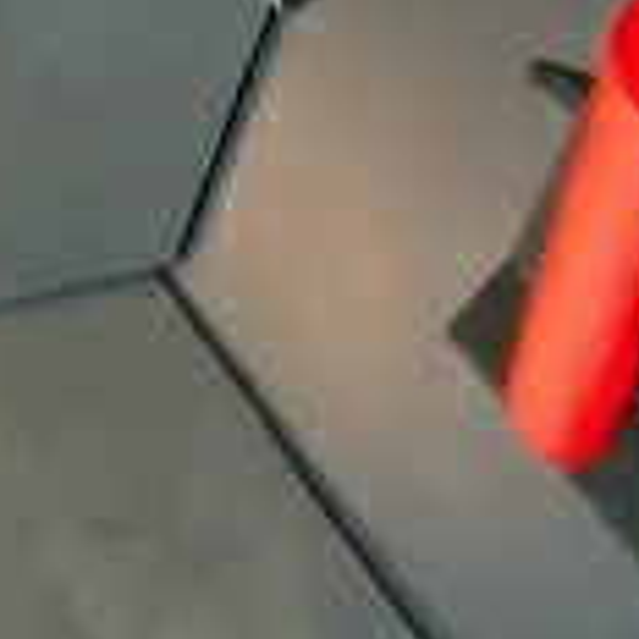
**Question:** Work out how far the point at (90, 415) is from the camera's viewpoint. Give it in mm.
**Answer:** Depth: 510 mm.

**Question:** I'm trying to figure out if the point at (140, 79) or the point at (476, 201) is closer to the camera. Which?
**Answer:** The nearer one is the point at (476, 201).

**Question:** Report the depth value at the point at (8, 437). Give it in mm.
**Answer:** Its depth is about 512 mm.

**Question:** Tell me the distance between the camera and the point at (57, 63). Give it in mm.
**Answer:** About 481 mm from the camera.

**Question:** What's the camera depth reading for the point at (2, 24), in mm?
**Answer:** About 473 mm.

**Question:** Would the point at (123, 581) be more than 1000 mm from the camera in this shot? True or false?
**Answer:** false

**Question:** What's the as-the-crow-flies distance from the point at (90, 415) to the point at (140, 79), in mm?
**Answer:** My estimate is 145 mm.

